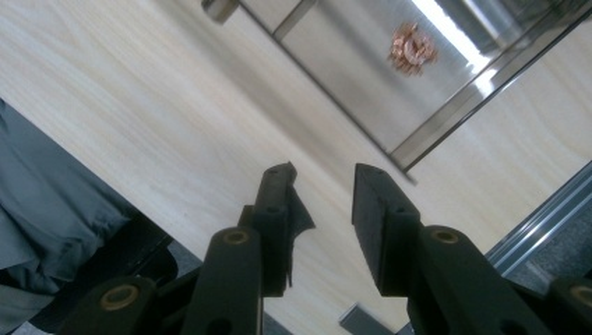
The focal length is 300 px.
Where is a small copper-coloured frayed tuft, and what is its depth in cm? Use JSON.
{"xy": [408, 36], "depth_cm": 18.9}
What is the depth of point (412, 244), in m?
0.074
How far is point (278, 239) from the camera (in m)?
0.075
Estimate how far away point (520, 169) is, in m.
0.207
